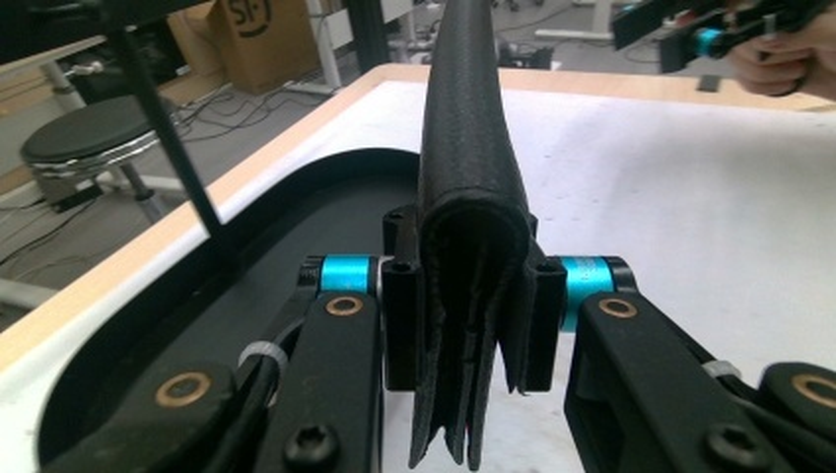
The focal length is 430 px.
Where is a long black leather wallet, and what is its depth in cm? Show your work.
Location: (470, 168)
Edges: (416, 233), (532, 236)
Span in pixels = sqrt((532 - 416)^2 + (236 - 233)^2) = 116 px
Physical span: about 2.2 cm
Distance from the camera = focal length * physical span / span in pixels = 430 * 2.2 / 116 = 8.2 cm
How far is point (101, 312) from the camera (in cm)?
30.6
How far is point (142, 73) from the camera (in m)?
0.22
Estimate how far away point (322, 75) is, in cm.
238.3
